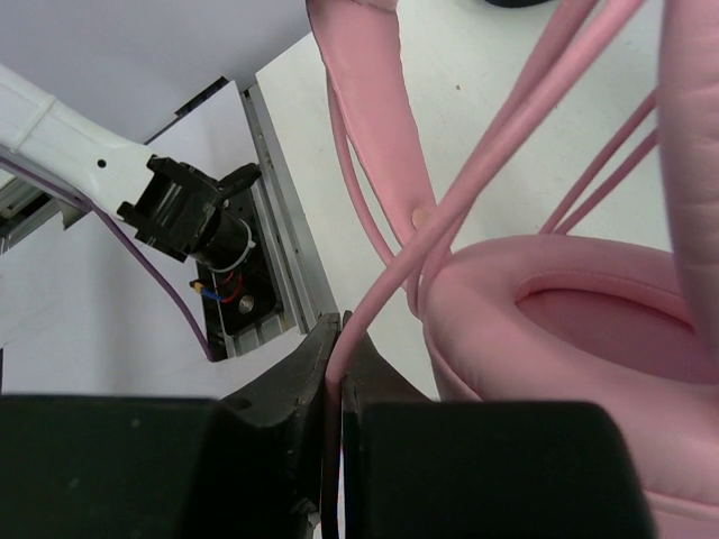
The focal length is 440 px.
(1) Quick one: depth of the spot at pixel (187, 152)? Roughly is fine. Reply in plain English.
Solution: Relative to the camera, the spot at pixel (187, 152) sits at a depth of 636 mm.
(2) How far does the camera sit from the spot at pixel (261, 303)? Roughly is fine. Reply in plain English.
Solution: The depth of the spot at pixel (261, 303) is 458 mm.
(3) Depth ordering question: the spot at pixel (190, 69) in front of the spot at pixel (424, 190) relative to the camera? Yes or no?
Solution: No
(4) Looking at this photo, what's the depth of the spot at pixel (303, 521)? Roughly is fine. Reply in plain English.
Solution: The distance between the lens and the spot at pixel (303, 521) is 72 mm.
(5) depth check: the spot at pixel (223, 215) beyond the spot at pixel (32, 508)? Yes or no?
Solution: Yes
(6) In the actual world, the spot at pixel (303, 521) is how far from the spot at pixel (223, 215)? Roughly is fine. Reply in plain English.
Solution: The straight-line distance between the spot at pixel (303, 521) and the spot at pixel (223, 215) is 413 mm.
